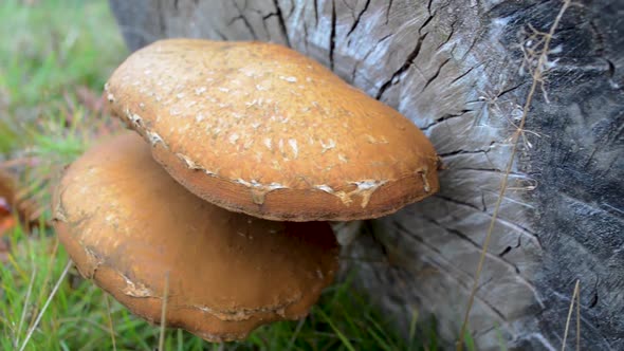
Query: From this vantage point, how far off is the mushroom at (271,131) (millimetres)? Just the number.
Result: 272
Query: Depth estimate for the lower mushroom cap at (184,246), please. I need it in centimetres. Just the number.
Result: 30.1
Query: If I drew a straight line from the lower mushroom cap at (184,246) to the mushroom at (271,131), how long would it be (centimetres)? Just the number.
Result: 6.0
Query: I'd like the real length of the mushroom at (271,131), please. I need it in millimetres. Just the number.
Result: 115
